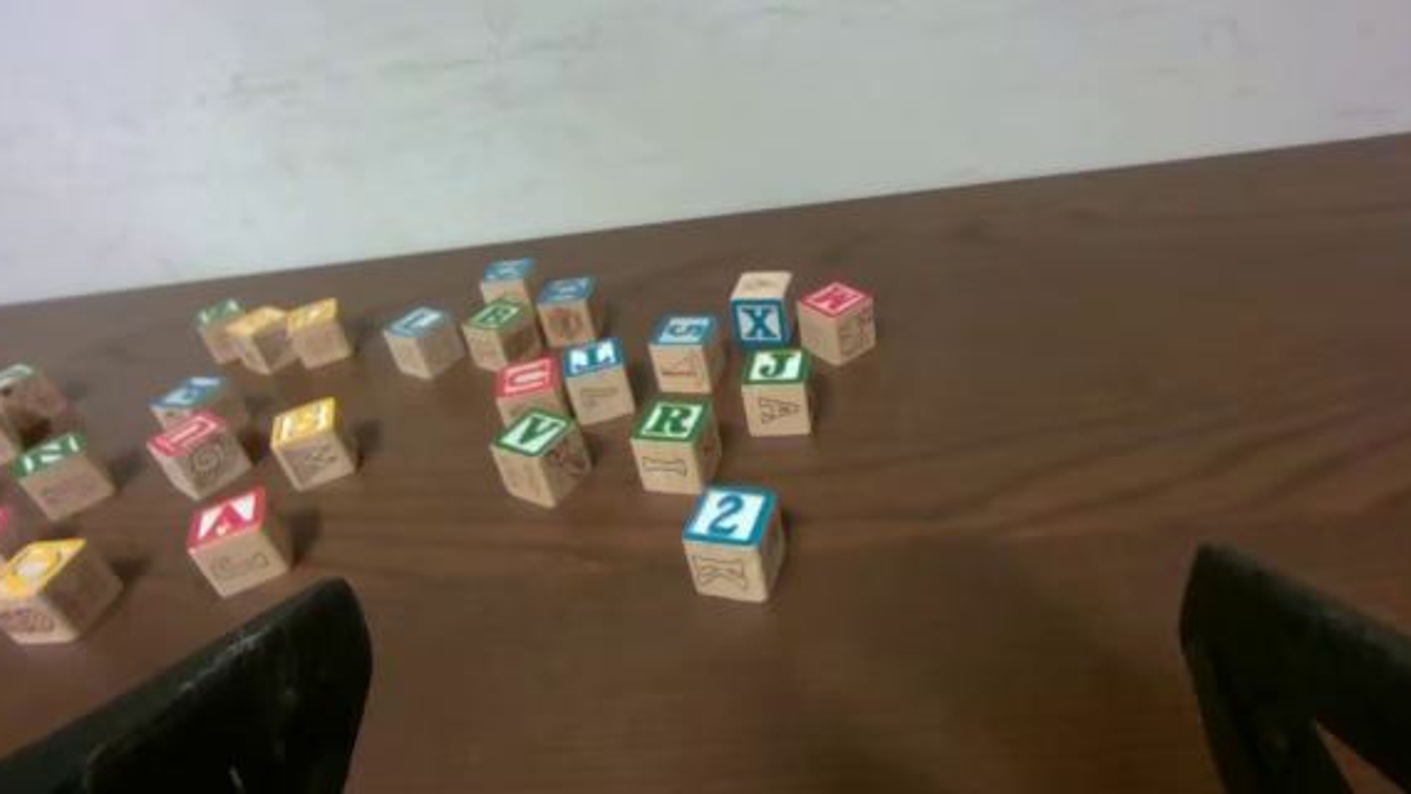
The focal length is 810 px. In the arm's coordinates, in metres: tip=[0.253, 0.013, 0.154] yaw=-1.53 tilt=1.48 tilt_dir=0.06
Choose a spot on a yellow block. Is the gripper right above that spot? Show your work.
Yellow block: at (48, 557)
Going straight down, the gripper lands: below the picture
Offset right in the picture ≈ -0.325 m
Offset up in the picture ≈ 0.181 m
Picture right, in the arm's axes = (cos(yaw), sin(yaw)) = (cos(-1.53), sin(-1.53)) = (0.041, -0.999)
Picture up, in the arm's axes = (-sin(yaw), cos(yaw)) = (0.999, 0.041)
Move = offset right · picture right + offset up · picture up = -0.325 · (0.041, -0.999) + 0.181 · (0.999, 0.041) = (0.167, 0.332) m
New position = tip + move = (0.253, 0.013) + (0.167, 0.332) = (0.420, 0.345) m
Length of the move = √(0.167² + 0.332²) = 0.372 m
Lined up (within 0.02 m)? 0.372 ≥ 0.02, so no
